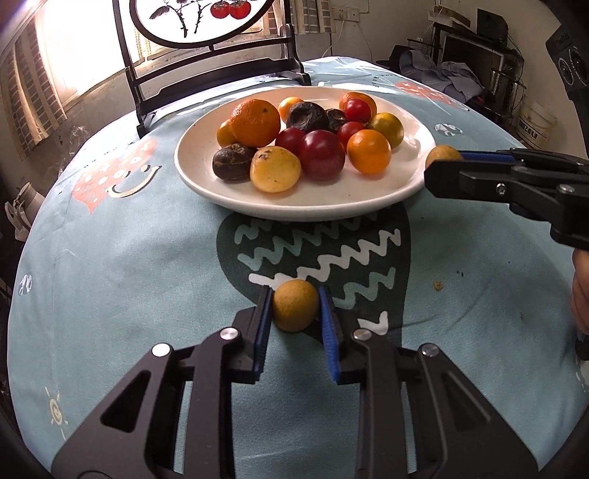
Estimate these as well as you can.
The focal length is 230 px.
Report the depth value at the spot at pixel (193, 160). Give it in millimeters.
190

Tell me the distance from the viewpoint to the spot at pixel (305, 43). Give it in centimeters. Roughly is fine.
83

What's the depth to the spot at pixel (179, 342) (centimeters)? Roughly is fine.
11

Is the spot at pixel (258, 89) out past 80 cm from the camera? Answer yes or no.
No.

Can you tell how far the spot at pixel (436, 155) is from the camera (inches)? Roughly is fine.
4

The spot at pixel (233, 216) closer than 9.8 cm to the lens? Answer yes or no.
No.

